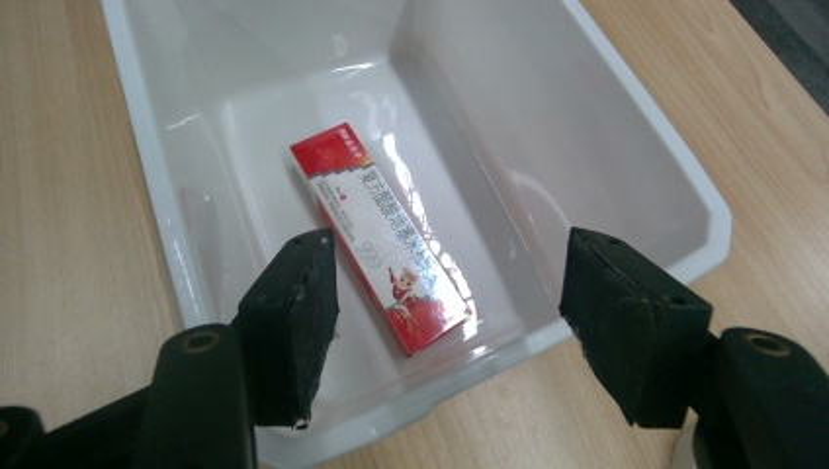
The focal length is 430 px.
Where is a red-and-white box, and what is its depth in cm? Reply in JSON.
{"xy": [403, 278], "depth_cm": 23.3}
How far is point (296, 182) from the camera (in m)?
0.275
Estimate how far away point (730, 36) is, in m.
0.372
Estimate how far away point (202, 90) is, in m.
0.270
